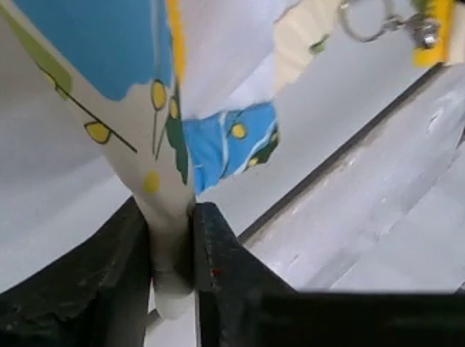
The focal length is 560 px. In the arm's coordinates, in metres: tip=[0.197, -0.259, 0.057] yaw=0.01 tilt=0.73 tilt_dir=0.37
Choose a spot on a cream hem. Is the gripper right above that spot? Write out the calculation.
Cream hem: at (166, 227)
Spot straight below the gripper: (81, 130)
Gap right in the image ≈ -0.011 m, after correcting for the viewing angle (in raw pixels, the point is right of the landing spot)
Gap up in the image ≈ 0.009 m, after correcting for the viewing angle (in raw pixels, the point is below the landing spot)
Image right, in the arm's axes = (cos(yaw), sin(yaw)) = (cos(0.01), sin(0.01)) = (1.000, 0.010)
Image up, in the arm's axes = (-sin(yaw), cos(yaw)) = (-0.010, 1.000)
Move = gap right · image right + gap up · image up = -0.011 · (1.000, 0.010) + 0.009 · (-0.010, 1.000) = (-0.011, 0.009) m
Target = tip + move = (0.197, -0.259) + (-0.011, 0.009) = (0.186, -0.250) m
Length of the move = √((-0.011)² + 0.009²) = 0.014 m
Lined up (within 0.02 m)? 0.014 < 0.02, so yes
